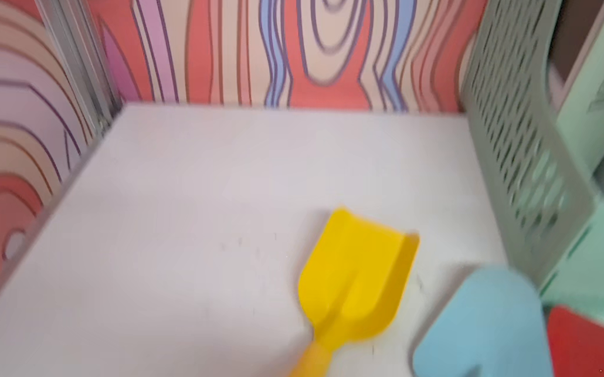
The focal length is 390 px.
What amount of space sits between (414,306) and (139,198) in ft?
0.797

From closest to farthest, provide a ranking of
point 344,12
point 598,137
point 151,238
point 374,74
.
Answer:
point 598,137, point 151,238, point 344,12, point 374,74

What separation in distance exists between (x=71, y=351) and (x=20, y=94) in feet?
0.821

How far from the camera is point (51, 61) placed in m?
0.408

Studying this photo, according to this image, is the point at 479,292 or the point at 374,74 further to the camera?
the point at 374,74

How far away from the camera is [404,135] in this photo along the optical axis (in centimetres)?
40.8

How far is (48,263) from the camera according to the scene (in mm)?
290

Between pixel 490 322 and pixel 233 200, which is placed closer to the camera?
pixel 490 322

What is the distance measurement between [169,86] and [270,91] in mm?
121

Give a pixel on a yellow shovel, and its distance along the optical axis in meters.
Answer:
(352, 284), 0.270 meters

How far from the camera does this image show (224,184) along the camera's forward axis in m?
0.357

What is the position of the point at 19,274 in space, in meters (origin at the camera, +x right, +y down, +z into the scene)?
(-0.219, 0.062, 0.282)

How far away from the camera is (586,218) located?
21.4 centimetres

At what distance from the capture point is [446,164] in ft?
1.231

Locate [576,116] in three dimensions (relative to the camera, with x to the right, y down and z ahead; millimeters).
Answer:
(164, -39, 258)

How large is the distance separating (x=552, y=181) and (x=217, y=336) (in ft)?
0.741

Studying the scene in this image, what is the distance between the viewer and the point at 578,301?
0.253 meters

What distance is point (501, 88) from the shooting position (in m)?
0.350
